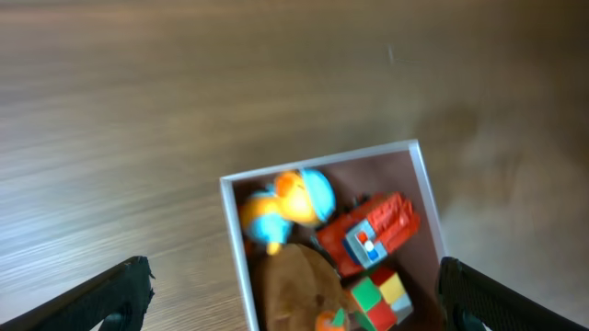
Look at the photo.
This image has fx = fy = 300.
### How far from the camera would you say the brown plush is?
A) 0.359 m
B) 0.234 m
B

### What horizontal-and-vertical displacement aligns the gripper with the brown plush?
A) right: 0.002 m; up: 0.117 m
B) right: 0.002 m; down: 0.117 m
B

